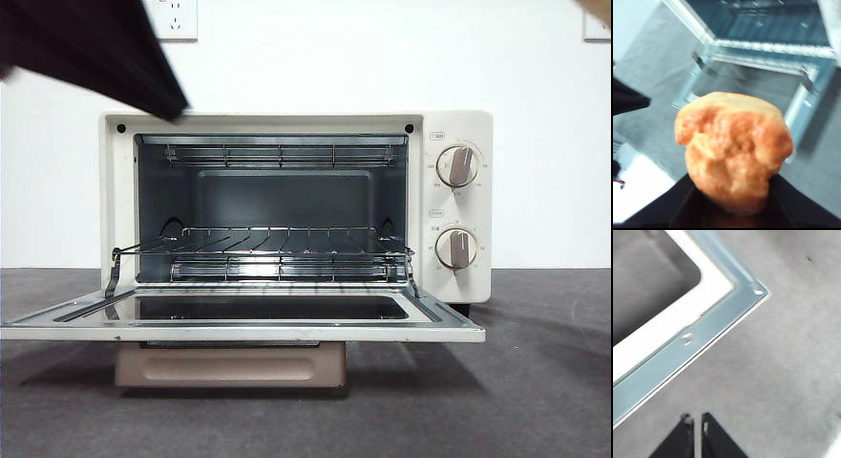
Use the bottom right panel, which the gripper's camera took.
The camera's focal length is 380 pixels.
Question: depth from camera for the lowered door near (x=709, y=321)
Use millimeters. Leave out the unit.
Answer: 278

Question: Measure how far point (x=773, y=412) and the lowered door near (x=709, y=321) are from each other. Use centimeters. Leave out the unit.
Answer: 9.9

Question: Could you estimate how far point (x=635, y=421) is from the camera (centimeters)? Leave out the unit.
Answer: 27.3

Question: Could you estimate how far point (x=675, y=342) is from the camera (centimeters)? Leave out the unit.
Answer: 26.1

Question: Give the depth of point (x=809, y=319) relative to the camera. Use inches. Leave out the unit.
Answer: 14.6

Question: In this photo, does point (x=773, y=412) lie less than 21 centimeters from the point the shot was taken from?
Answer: no

